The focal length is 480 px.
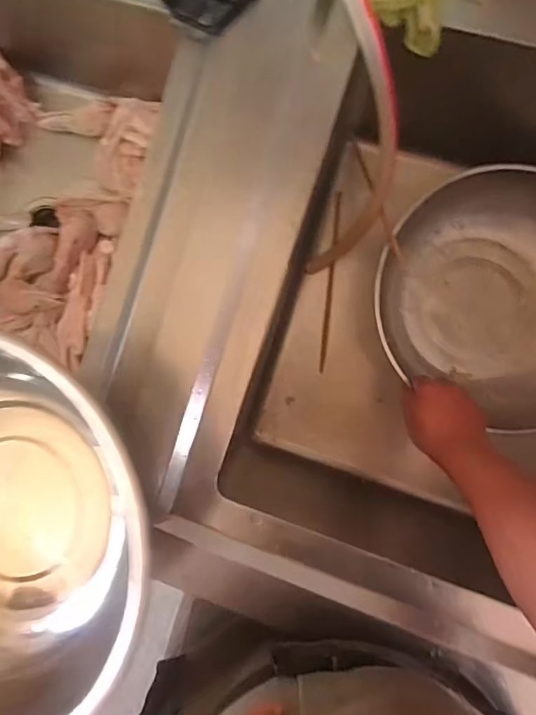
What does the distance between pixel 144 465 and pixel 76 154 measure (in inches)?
27.58

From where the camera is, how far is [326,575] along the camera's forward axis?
487 mm

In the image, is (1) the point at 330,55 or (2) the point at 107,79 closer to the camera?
(1) the point at 330,55

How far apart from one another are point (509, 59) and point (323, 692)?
0.676 meters

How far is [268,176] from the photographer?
0.482 meters

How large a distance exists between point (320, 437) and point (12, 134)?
0.715 meters

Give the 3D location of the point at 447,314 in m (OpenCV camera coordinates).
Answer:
(0.268, -0.066, 0.755)

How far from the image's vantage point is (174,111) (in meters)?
0.512

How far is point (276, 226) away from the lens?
0.479m

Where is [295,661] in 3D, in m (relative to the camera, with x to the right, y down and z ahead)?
(0.020, 0.234, 0.382)

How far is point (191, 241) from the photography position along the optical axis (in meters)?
0.476

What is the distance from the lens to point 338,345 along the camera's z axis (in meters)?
0.773

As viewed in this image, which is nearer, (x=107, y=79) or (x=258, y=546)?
(x=258, y=546)

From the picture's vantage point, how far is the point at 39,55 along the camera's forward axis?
76.8 cm

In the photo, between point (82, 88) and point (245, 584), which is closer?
point (245, 584)

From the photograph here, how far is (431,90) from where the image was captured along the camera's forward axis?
2.188 feet

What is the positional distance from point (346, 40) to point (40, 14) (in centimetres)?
54.0

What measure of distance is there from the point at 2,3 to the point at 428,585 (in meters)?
0.984

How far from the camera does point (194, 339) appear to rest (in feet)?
1.592

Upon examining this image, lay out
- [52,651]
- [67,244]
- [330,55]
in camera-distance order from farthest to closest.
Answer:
[67,244]
[330,55]
[52,651]

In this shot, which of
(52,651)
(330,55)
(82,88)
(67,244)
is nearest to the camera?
(52,651)

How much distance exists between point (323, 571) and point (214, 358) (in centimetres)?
23.6

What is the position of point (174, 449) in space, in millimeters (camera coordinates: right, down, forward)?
(-98, 95, 493)
